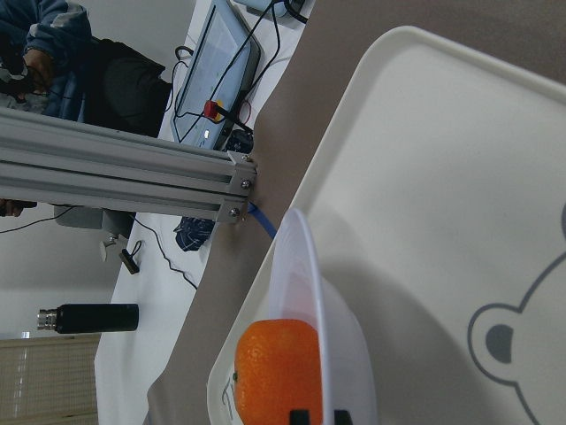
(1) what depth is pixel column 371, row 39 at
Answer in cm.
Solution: I'd estimate 28.4 centimeters.
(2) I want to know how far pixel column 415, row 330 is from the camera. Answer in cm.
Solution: 22.8 centimeters or so.
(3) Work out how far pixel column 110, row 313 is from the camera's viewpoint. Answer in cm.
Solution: Close to 103.9 centimeters.
